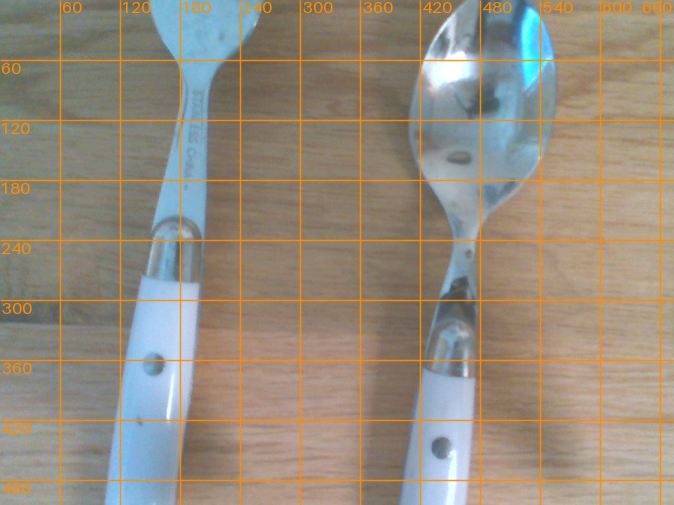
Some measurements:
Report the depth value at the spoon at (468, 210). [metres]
0.152 m.
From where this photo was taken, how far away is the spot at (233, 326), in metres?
0.161 m.
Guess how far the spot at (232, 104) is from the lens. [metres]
0.162 m.
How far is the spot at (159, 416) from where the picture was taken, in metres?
0.141 m.
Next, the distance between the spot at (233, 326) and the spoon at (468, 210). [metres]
0.065 m.
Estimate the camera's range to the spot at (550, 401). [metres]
0.163 m.
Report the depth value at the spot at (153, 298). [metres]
0.142 m.
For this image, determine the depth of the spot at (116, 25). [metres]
0.162 m.
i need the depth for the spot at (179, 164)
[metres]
0.147 m.
